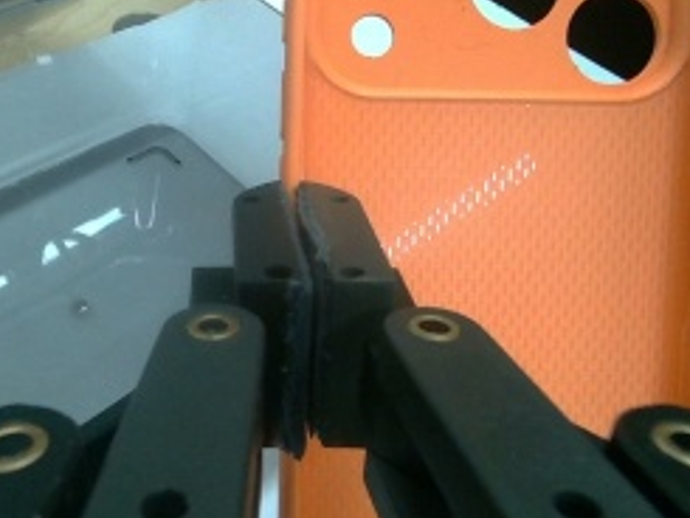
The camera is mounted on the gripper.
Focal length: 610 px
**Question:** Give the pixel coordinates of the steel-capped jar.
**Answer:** I can't answer that: there isn't a steel-capped jar in the photo.

**Question:** Locate an orange phone case with one point.
**Answer:** (508, 235)

**Question:** How much distance separates the camera from the point at (401, 395)?
**Answer:** 0.074 m

